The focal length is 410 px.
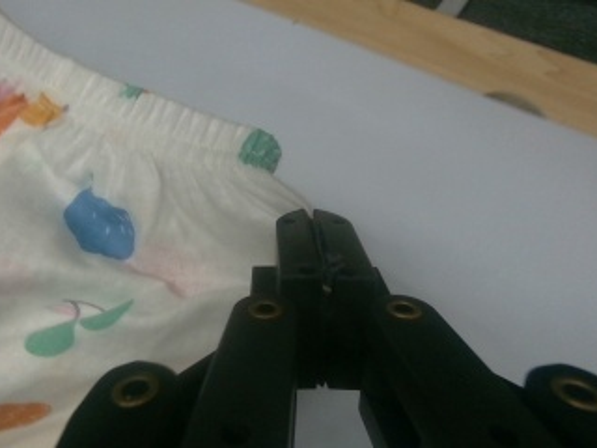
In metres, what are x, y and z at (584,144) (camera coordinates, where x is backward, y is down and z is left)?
(-0.234, -0.044, -0.157)

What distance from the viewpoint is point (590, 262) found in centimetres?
19.6

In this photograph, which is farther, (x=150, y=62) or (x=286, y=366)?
(x=150, y=62)

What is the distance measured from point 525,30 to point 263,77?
4.451 ft

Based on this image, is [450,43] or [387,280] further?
[450,43]

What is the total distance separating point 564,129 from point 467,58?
0.092 m

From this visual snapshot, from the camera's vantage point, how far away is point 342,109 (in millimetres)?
234

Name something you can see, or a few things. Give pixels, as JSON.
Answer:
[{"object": "cloth", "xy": [62, 232]}]

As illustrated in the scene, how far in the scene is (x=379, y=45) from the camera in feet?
0.981

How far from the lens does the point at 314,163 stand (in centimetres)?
21.3

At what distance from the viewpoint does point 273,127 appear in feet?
0.731

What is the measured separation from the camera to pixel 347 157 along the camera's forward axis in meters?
0.216

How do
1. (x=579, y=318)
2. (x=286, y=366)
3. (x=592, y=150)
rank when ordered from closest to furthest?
1. (x=286, y=366)
2. (x=579, y=318)
3. (x=592, y=150)

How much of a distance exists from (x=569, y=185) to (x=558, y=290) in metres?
0.063

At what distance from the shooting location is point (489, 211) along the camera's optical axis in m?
0.206

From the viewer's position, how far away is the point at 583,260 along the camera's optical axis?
196 millimetres

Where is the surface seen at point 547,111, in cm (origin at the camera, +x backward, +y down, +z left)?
(-27.7, -7.4, -16.3)

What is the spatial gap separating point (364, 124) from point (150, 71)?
13.2cm
